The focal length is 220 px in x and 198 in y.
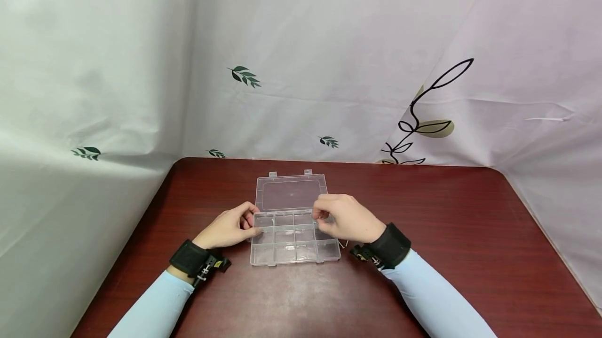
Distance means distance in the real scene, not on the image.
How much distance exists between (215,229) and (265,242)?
0.463 feet

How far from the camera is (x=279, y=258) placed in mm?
488

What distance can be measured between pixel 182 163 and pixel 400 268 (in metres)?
0.65

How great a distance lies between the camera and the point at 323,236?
0.52 meters

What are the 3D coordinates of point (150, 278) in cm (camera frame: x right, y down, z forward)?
(-32.1, 25.9, 46.5)

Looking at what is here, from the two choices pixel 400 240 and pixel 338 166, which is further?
pixel 338 166

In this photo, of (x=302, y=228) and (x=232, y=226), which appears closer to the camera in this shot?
(x=232, y=226)

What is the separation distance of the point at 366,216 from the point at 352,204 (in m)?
0.03

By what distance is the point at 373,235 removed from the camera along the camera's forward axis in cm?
37.4

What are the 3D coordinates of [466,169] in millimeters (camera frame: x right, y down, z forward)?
(500, 1, 654)

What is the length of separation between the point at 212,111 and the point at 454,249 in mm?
660

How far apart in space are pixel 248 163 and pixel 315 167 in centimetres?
21.0

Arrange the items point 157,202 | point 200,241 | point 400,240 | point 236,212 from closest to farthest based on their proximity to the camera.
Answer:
1. point 400,240
2. point 200,241
3. point 236,212
4. point 157,202

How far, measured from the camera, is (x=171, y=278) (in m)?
0.39

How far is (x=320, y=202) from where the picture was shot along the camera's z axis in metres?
0.42

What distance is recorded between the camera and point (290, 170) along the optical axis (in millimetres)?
651

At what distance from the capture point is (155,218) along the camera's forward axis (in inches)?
21.47

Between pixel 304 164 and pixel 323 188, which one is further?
pixel 304 164

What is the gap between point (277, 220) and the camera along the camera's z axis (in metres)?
0.55

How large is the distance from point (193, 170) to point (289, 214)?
33.2cm

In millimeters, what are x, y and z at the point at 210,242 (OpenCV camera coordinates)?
(-177, 159, 429)

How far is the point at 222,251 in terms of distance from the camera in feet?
1.65

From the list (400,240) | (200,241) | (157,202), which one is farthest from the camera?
(157,202)
